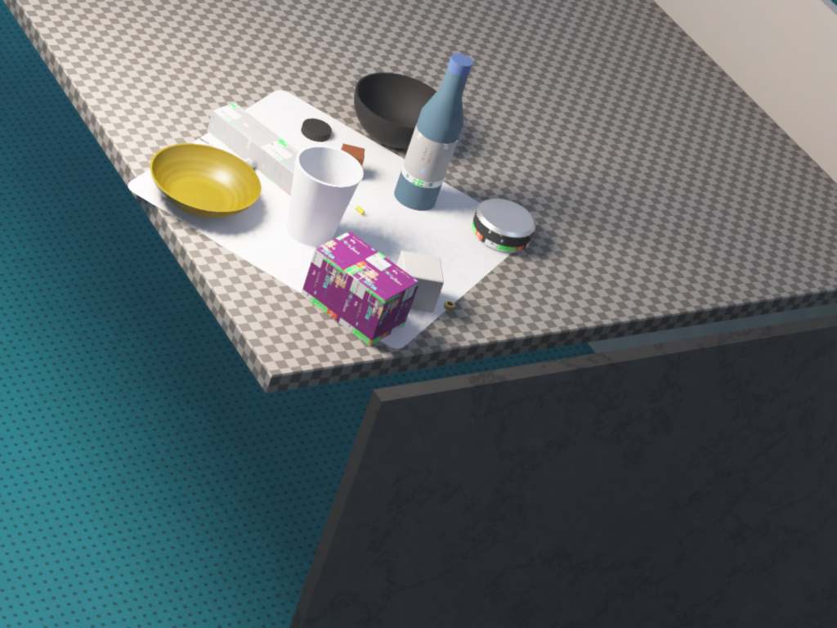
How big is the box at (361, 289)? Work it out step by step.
Real span: about 14.5 cm
Edges: (313, 254), (405, 321)
Span in the image = sqrt((405 - 313)^2 + (321 - 254)^2) = 114 px
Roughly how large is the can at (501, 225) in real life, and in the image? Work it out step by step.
Real span: about 8.2 cm
Edges: (474, 216), (531, 235)
Span in the image = sqrt((531 - 474)^2 + (235 - 216)^2) = 60 px
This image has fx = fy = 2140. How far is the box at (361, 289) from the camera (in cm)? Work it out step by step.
Distance from the camera = focal length * real span / span in the image = 2140 * 14.5 / 114 = 272.2 cm
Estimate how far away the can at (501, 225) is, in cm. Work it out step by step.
Distance from the camera = focal length * real span / span in the image = 2140 * 8.2 / 60 = 292.5 cm
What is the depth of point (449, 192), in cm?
301.8
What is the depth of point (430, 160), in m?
2.910
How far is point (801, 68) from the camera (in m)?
3.384
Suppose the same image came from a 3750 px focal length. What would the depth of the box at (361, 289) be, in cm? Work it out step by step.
Distance from the camera = focal length * real span / span in the image = 3750 * 14.5 / 114 = 477.0 cm
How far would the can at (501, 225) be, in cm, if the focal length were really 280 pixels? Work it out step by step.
Distance from the camera = focal length * real span / span in the image = 280 * 8.2 / 60 = 38.3 cm
